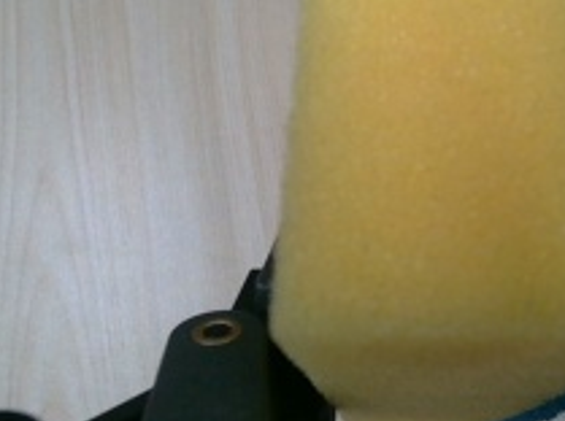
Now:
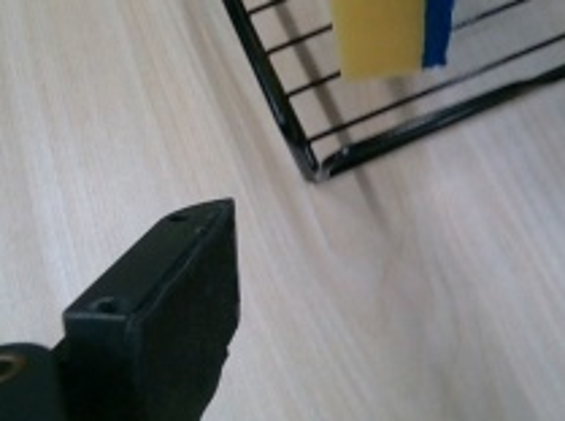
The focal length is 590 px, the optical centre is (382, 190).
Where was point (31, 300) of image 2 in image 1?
hidden
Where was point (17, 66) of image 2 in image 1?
[227, 86]
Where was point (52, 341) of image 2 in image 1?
hidden
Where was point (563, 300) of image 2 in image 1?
out of view
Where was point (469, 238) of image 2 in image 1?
out of view
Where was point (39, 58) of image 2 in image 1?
[249, 82]
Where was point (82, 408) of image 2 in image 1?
on the gripper
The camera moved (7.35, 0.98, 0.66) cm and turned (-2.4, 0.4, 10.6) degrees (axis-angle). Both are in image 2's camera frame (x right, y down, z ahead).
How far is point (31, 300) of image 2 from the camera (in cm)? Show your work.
Same point in image 1: hidden, so can't triangulate
Depth by eye ≈ 20.1 cm
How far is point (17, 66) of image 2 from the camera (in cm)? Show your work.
Same point in image 1: (227, 86)
Lens distortion: small
Corrected for the turn = (227, 86) rotated by (2.4, -0.4, -10.6) degrees = (203, 91)
Disparity in x = 203 - 17 = 186 px
Pixels from centre = 203 - 382 = -179 px
Depth = (focal length · move right - pixels from centre · move ahead) / disparity = (590 · 7.35 - (-179) · 0.66) / 186 = (4336.5 - (-118.14)) / 186 = 4454.64 / 186 = 23.9 cm
